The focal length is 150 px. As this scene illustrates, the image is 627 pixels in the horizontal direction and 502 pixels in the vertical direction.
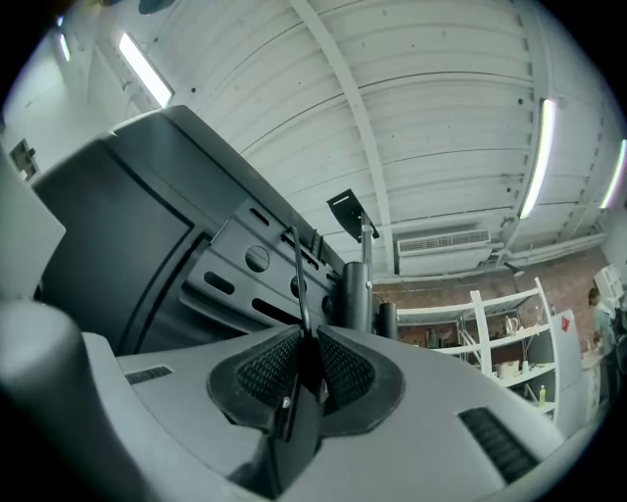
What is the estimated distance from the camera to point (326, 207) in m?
1.81

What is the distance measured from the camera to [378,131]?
1.03 m

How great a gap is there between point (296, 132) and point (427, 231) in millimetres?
1980

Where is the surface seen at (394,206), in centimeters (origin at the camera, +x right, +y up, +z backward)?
(97.6, 56.4, -157.9)

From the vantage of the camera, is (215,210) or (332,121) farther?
(332,121)

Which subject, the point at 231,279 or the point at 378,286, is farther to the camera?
the point at 378,286

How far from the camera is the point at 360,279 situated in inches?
9.47

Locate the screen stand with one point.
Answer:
(245, 257)

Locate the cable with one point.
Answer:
[301, 283]

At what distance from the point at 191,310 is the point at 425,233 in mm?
2355

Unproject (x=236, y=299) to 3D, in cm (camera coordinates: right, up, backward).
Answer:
(-6.8, -4.1, -12.4)

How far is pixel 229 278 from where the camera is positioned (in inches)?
4.93

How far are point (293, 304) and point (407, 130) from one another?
5.303ft

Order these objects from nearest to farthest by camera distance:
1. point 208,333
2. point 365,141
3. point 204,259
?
1. point 204,259
2. point 208,333
3. point 365,141

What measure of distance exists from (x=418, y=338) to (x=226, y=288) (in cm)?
236.4

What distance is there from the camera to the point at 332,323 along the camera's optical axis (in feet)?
0.70

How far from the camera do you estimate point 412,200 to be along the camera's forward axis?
144.7cm

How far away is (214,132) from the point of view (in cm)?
27.0

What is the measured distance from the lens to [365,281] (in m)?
0.24
